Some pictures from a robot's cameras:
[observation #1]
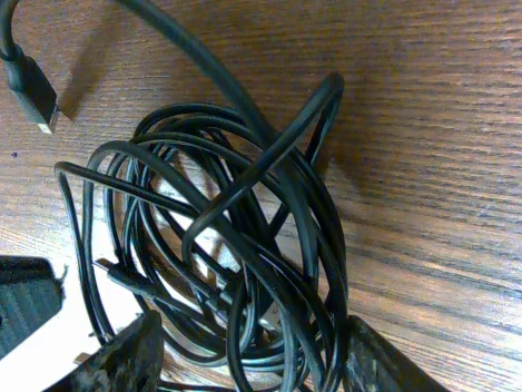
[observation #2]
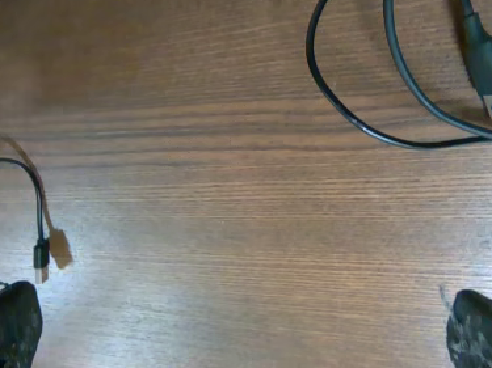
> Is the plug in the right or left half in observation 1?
left
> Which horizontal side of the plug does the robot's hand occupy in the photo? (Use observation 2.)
left
